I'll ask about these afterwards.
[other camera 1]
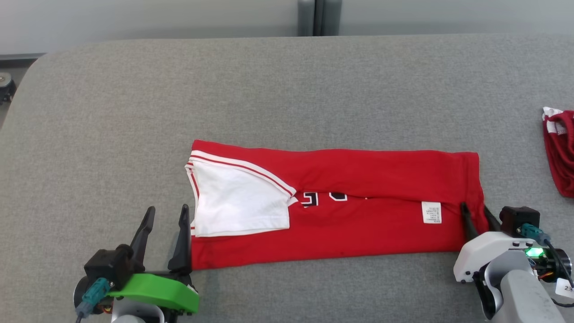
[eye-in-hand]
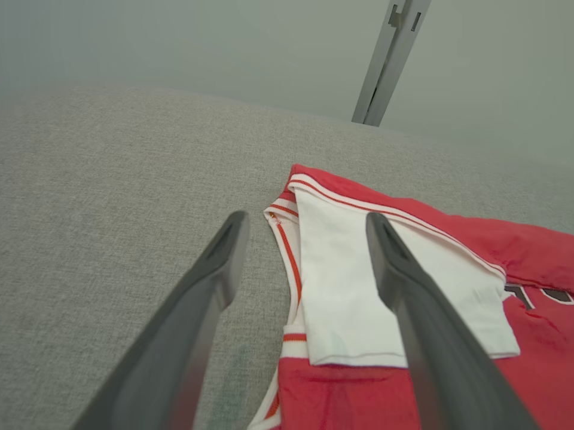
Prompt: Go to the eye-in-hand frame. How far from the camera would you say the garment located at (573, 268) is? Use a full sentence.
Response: The garment located at (573, 268) appears at a camera distance of 21.8 cm.

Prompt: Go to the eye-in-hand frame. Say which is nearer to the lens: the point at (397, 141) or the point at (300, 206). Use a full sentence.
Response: Of the point at (397, 141) and the point at (300, 206), the camera is closer to the point at (300, 206).

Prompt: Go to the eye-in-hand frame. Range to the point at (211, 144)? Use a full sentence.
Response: The estimated depth of the point at (211, 144) from the camera is 29.4 cm.

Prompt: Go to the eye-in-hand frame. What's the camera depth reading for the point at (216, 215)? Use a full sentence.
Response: The point at (216, 215) lies at roughly 22.4 cm from the camera.

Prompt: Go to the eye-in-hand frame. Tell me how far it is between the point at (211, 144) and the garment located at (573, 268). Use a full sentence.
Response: The actual distance between the point at (211, 144) and the garment located at (573, 268) is close to 33.9 cm.

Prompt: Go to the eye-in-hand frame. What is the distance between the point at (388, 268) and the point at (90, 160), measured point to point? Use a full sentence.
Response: The distance of the point at (388, 268) from the point at (90, 160) is about 26.7 cm.

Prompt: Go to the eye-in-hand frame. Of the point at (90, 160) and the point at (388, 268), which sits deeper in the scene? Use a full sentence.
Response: Of the point at (90, 160) and the point at (388, 268), the more remote from the camera is the point at (90, 160).

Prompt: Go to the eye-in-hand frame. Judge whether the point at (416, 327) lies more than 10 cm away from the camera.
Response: no

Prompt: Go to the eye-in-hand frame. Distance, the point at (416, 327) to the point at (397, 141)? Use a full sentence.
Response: The point at (397, 141) lies at a distance from the point at (416, 327) of about 35.5 cm.

